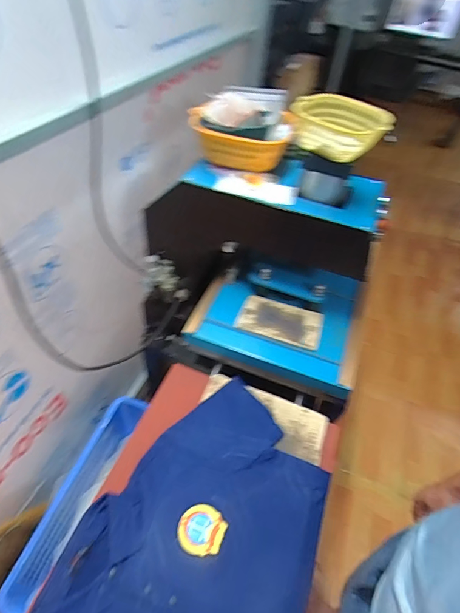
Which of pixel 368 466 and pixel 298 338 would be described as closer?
pixel 298 338

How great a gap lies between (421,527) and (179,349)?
780mm

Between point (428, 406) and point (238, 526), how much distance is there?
1385mm

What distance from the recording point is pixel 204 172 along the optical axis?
0.85 m

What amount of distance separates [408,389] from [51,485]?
1.55 metres

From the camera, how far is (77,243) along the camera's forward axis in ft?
2.88

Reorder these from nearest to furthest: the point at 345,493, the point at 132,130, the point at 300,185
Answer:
the point at 300,185 < the point at 132,130 < the point at 345,493

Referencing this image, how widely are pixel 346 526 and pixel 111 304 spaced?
1.17 metres

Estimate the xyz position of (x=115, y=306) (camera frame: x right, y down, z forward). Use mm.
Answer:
(-333, -1, 1057)

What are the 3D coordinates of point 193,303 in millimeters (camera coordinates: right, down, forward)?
(-106, -10, 1057)

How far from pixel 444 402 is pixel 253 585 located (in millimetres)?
1492

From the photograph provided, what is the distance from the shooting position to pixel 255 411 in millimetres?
799

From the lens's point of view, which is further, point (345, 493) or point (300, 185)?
point (345, 493)

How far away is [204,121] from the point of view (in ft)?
2.65

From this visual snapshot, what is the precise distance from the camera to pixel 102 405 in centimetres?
130.3

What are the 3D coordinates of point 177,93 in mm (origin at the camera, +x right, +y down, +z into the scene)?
(-150, -610, 1044)

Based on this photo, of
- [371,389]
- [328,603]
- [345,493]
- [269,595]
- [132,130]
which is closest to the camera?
[269,595]

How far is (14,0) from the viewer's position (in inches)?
21.69

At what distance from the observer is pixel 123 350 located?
1.10 metres

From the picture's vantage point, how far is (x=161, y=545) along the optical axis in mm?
617

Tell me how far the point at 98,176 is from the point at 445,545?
0.94m

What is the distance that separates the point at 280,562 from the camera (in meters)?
0.61
